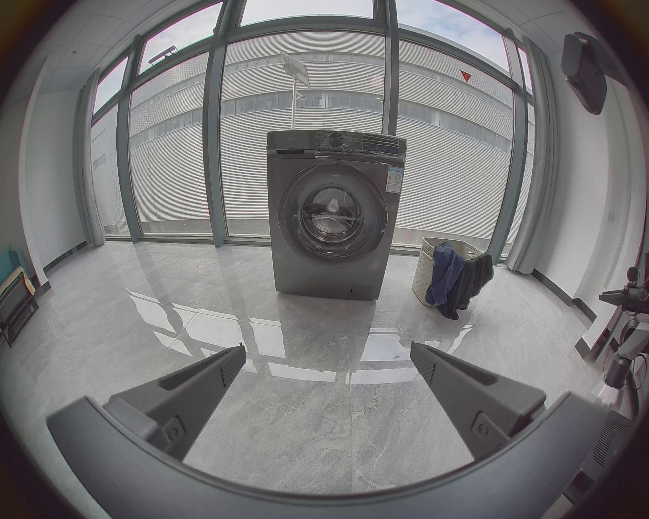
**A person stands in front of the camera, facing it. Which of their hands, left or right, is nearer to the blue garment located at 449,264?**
left

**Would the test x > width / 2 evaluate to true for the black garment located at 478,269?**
yes

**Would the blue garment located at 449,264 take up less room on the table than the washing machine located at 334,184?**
yes

